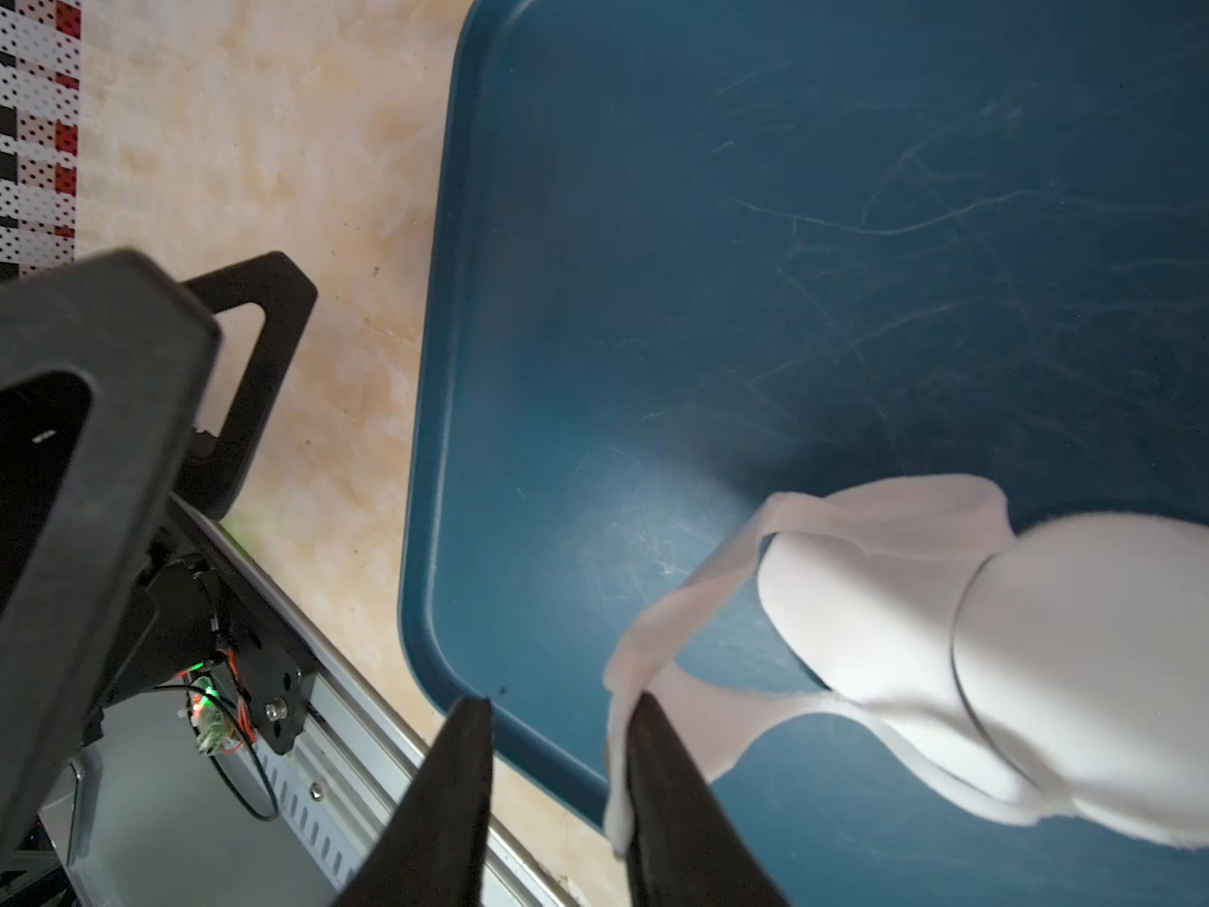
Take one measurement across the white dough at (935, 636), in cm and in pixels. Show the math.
Real size ≈ 7.5 cm
Edge pixels: (935, 475), (936, 793)
Size in the image = √((936 - 935)² + (793 - 475)²) = 318 px
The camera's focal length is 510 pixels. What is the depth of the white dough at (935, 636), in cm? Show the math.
Distance = focal length · real size / size in the image = 510 · 7.5 / 318 = 12.0 cm
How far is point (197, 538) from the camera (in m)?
0.326
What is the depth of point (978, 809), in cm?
12.6
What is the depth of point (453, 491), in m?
0.212
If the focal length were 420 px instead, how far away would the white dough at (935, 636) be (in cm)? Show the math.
Distance = focal length · real size / size in the image = 420 · 7.5 / 318 = 9.9 cm
